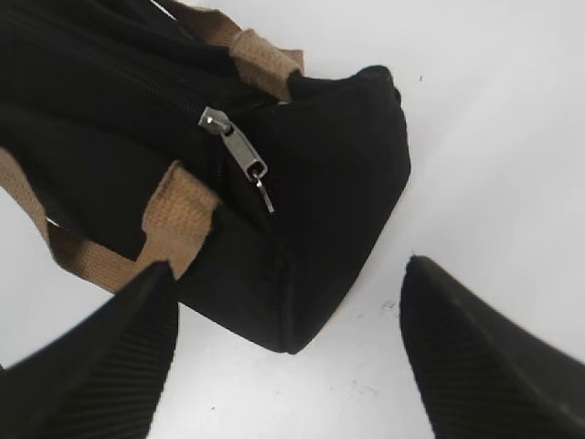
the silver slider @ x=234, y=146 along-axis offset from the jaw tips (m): 0.061
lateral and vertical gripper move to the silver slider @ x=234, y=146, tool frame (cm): 1.9 to the left; 2.3 up
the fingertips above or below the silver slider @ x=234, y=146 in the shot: below
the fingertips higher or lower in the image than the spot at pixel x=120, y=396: higher
